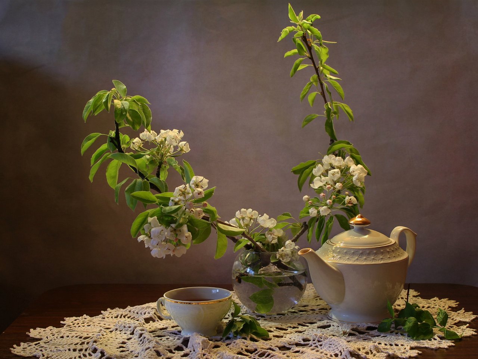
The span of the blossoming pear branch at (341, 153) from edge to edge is 0.15 m.
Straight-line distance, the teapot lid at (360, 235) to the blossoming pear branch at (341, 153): 0.19 m.
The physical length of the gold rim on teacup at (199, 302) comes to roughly 0.11 m.
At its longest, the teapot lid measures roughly 0.12 m.
